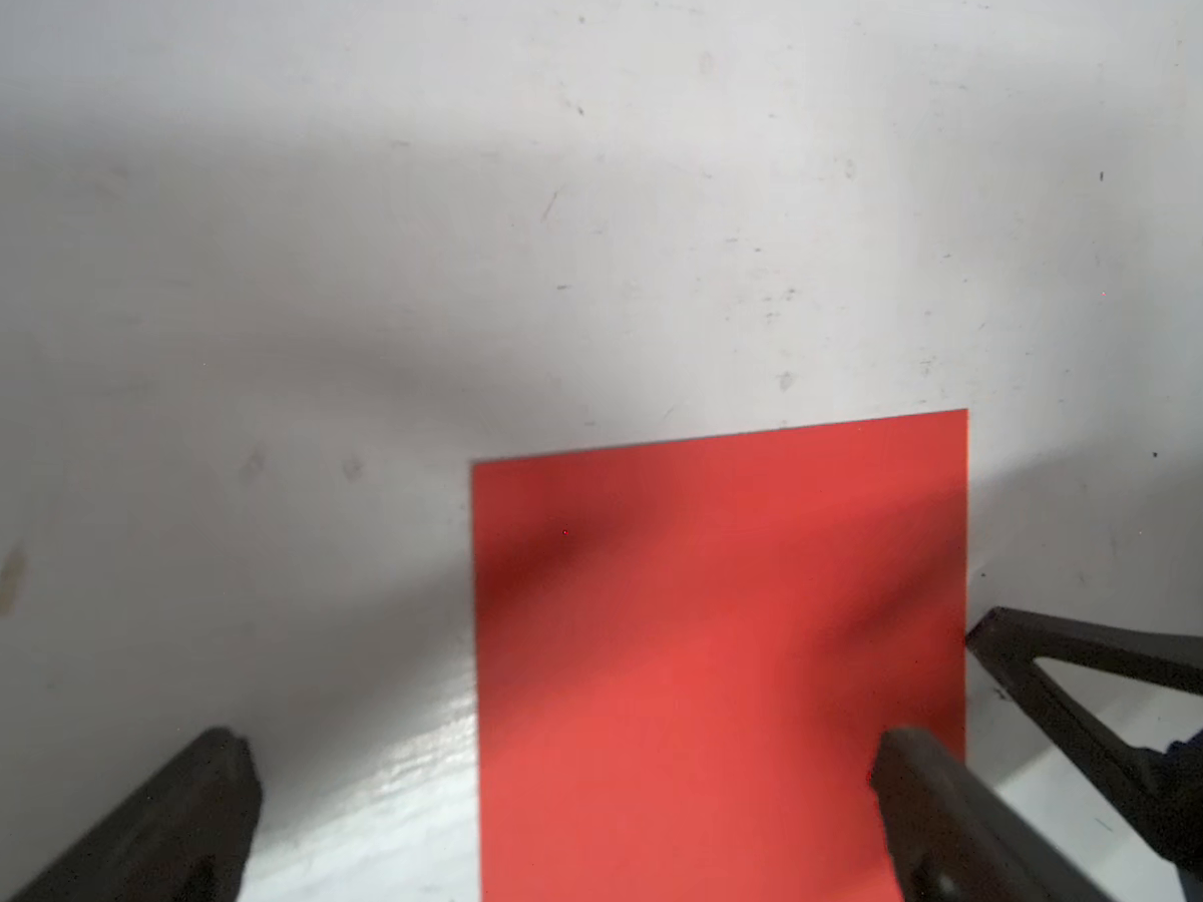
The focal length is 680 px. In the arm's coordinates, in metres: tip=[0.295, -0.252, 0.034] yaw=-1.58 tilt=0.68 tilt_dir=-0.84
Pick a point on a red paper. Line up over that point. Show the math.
Red paper: pixel (720, 590)
Where the gripper would land: (495, 686)
Error right in the picture ~ 0.050 m
Error up in the picture ~ 0.007 m
Picture right, in the arm's axes = (cos(yaw), sin(yaw)) = (cos(-1.58), sin(-1.58)) = (-0.009, -1.000)
Picture up, in the arm's axes = (-sin(yaw), cos(yaw)) = (1.000, -0.009)
Move = error right * picture right + error up * picture up = 0.050 * (-0.009, -1.000) + 0.007 * (1.000, -0.009) = (0.007, -0.050) m
Goal = tip + move = (0.295, -0.252) + (0.007, -0.050) = (0.302, -0.302) m
Distance to move = sqrt(0.007**2 + (-0.050)**2) = 0.050 m
Lined up to begin with (within 0.02 m)? 0.050 >= 0.02, so no
